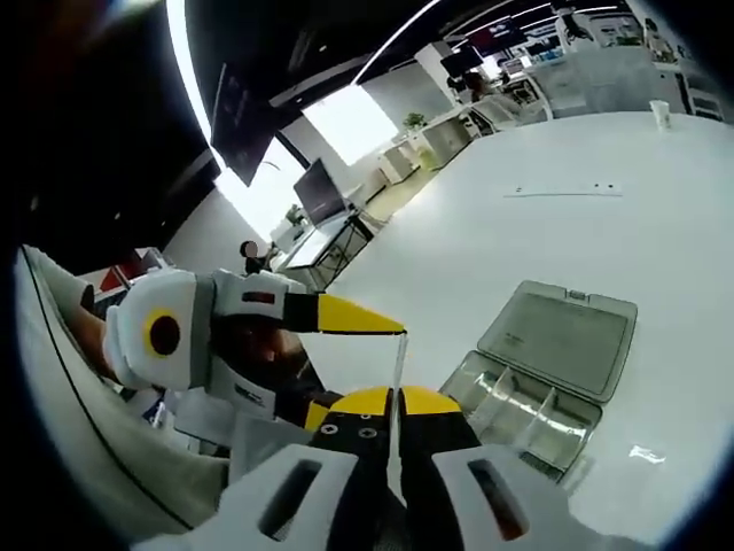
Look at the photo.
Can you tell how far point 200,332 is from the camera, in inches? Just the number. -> 4.4
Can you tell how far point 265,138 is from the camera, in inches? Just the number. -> 26.3
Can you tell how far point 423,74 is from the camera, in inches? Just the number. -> 170.4
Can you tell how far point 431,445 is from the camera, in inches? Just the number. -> 2.5
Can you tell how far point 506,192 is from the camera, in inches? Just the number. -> 20.2
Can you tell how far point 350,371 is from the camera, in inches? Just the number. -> 16.8
